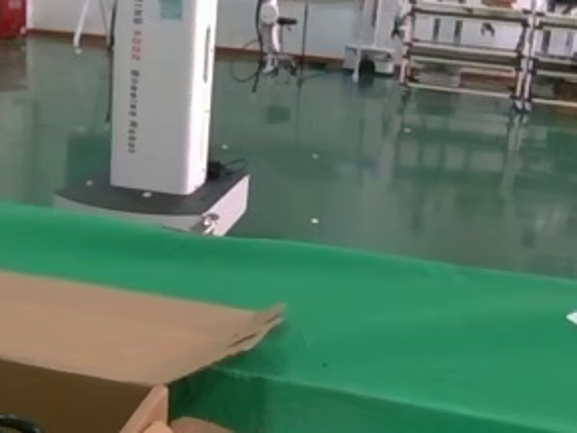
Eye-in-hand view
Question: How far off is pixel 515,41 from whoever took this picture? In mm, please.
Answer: The camera is 5957 mm from pixel 515,41.

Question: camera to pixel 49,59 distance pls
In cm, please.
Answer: Its depth is about 636.3 cm.

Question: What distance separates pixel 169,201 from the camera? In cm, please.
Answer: Estimated at 260.1 cm.

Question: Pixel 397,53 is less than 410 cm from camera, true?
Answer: no

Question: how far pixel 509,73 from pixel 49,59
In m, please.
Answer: Roughly 3.669 m in a straight line.

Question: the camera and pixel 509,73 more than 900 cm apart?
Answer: no

